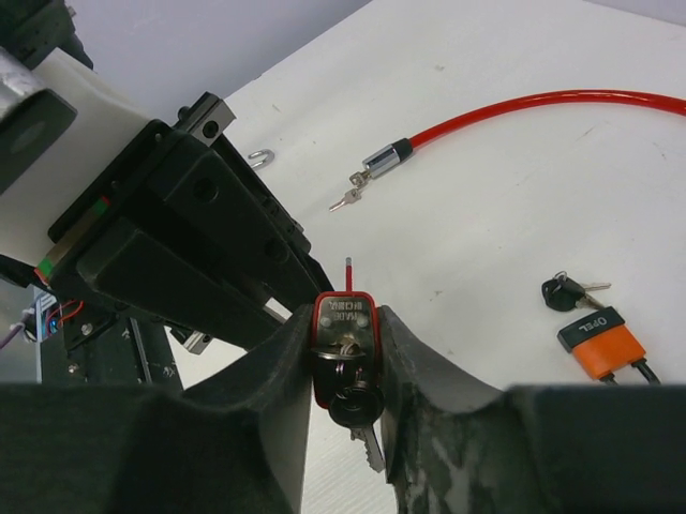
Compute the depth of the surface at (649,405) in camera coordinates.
1.3 in
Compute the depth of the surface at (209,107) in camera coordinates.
5.4 in
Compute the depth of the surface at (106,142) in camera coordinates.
4.7 in
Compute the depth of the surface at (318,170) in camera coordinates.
21.8 in
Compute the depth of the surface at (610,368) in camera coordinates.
11.9 in
